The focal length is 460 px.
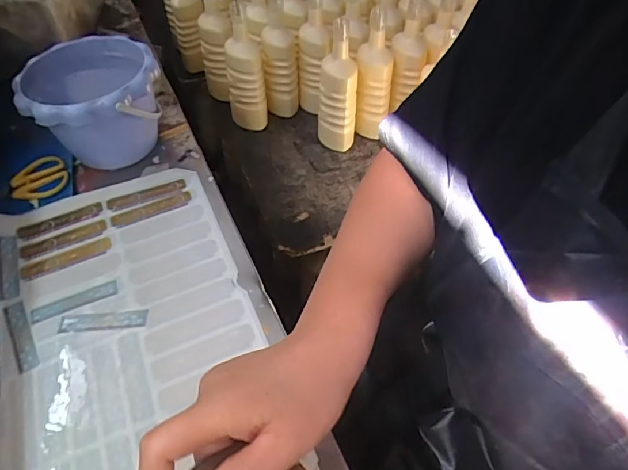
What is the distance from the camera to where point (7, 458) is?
1.231 ft

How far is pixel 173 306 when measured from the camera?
1.490 feet

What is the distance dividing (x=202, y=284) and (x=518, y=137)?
33.2cm

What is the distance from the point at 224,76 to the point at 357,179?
1.346 feet

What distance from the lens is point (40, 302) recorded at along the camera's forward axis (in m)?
0.465

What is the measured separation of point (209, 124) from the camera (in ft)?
4.187

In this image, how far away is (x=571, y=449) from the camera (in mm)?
245

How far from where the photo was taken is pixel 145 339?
431 millimetres

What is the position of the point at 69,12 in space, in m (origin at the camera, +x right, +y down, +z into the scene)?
(-0.349, -0.318, 0.658)

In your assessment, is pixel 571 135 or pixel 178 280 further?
pixel 178 280

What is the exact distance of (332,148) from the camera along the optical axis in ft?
3.289

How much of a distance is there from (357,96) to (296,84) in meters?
0.157

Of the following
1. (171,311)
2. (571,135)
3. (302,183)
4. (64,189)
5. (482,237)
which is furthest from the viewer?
(302,183)

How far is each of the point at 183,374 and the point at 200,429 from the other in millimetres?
175

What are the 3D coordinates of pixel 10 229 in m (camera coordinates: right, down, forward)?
(-0.343, -0.007, 0.522)

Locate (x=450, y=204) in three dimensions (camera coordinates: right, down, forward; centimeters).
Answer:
(9.7, -2.2, 32.8)

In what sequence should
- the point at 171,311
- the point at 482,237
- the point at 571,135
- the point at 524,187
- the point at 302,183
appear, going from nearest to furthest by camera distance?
the point at 571,135 < the point at 524,187 < the point at 482,237 < the point at 171,311 < the point at 302,183

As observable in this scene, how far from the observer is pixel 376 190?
0.389 m

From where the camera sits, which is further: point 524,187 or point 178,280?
point 178,280

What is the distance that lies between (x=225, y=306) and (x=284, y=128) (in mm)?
681

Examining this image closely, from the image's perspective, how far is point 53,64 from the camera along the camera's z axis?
1.895 feet

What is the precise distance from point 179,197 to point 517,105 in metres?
0.402
